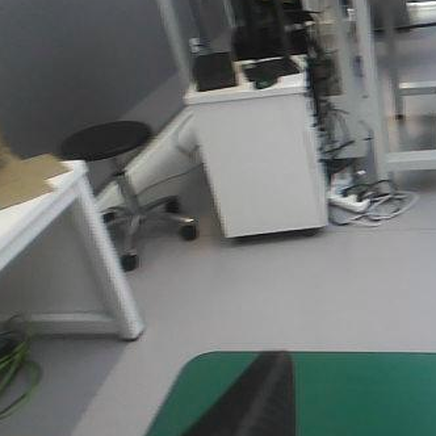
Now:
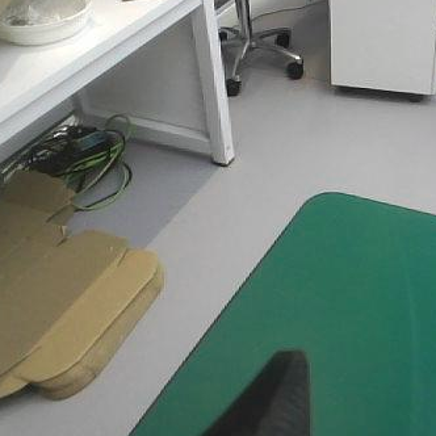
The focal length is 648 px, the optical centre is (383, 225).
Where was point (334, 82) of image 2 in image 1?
[228, 235]
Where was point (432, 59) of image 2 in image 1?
[314, 195]
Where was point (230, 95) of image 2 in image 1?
[128, 270]
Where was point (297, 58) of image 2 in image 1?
[189, 220]
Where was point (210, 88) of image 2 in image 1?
[104, 270]
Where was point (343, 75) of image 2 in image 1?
[235, 227]
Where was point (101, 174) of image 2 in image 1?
[8, 378]
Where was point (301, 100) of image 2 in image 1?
[200, 258]
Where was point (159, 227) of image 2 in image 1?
[72, 421]
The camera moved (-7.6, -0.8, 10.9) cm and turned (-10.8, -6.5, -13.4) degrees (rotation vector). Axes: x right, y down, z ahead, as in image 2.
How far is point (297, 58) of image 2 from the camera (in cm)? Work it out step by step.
Same point in image 1: (189, 220)
Lens distortion: small
Corrected for the turn = (189, 220) rotated by (10.8, 6.5, 13.4) degrees = (283, 62)
Shift in x = 283 - 297 = -14 px
Pixels from centre = 283 - 383 = -100 px
Depth = (focal length · move right - pixels from centre · move ahead) / shift = (648 · (-7.6) - (-100) · 10.9) / (-14) = (-4924.8 - (-1090)) / (-14) = -3834.8 / (-14) = 273.9 cm
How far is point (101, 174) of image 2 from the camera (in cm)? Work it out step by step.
Same point in image 1: (8, 378)
Lens distortion: too large to triangulate
Estimated depth ≈ 215.4 cm
